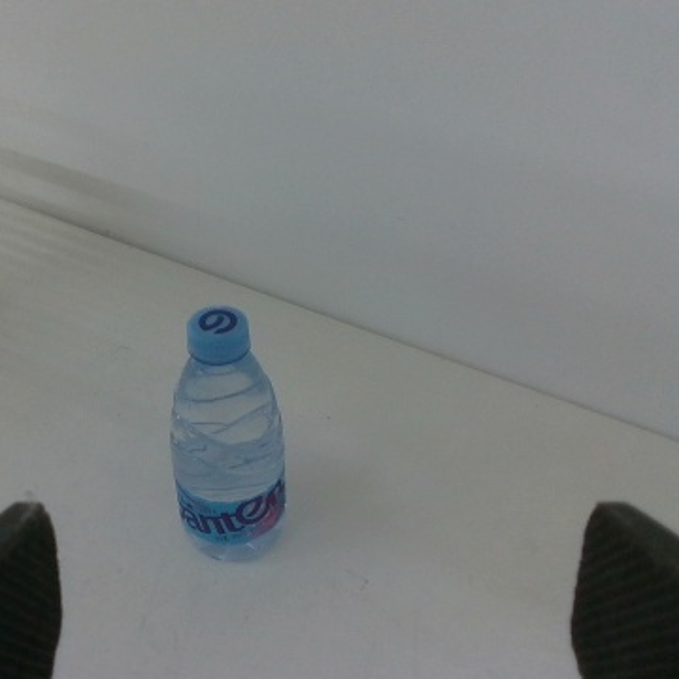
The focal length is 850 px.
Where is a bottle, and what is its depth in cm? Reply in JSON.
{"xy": [227, 430], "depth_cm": 44.2}
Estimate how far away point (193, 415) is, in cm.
44.2
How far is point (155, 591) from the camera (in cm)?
50.7
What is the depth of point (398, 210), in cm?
61.0
